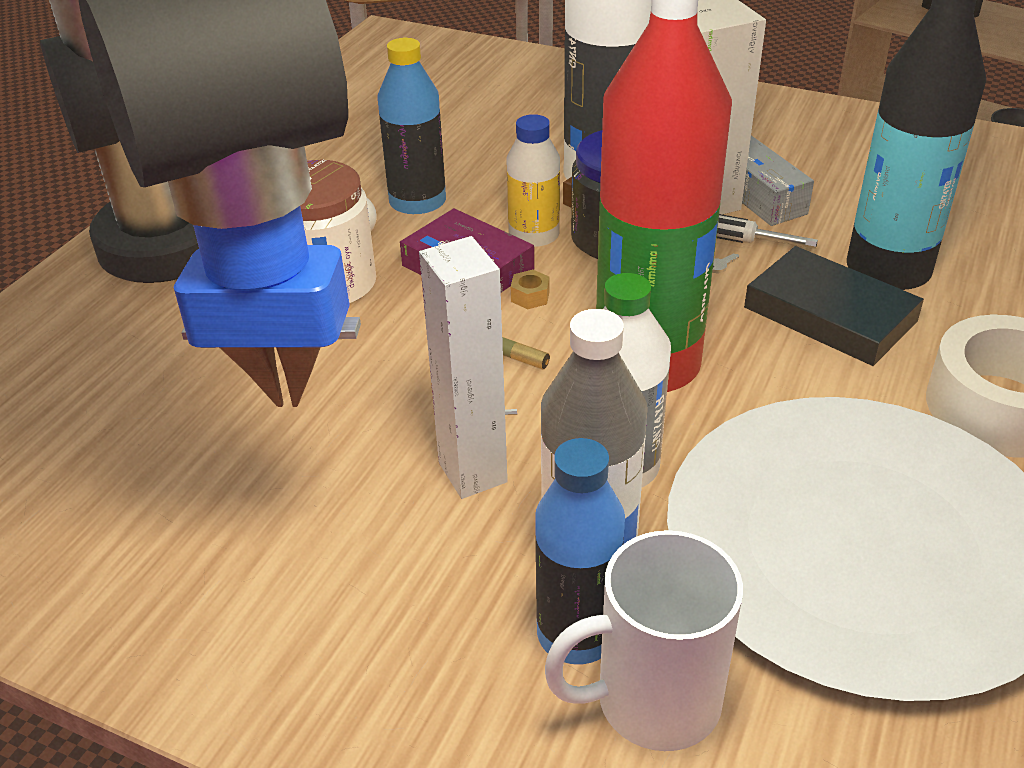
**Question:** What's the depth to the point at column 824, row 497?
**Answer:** 78.6 cm.

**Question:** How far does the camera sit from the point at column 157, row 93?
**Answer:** 49.7 cm.

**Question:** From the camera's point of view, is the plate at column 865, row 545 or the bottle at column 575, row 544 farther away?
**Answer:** The plate.

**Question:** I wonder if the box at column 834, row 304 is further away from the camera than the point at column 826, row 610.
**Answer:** Yes.

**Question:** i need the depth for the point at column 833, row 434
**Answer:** 82.5 cm.

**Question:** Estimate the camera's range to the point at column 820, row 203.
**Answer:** 108.5 cm.

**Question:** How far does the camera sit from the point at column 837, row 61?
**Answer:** 289.9 cm.

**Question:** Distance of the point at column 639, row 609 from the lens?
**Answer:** 66.7 cm.

